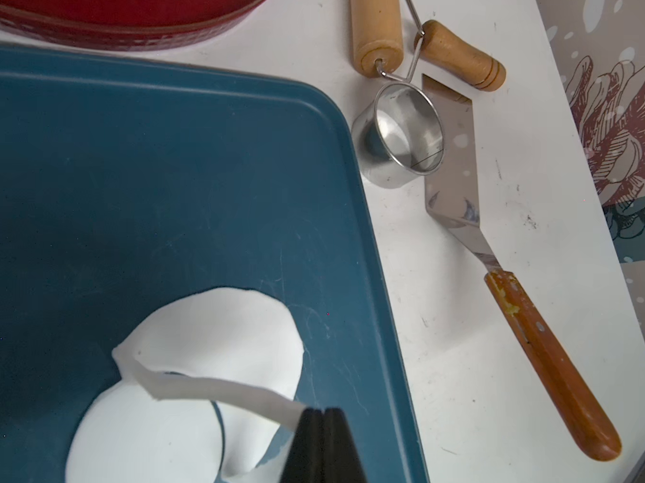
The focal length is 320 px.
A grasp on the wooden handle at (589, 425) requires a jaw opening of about 2 centimetres.
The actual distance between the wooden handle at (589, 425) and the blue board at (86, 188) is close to 29 centimetres.
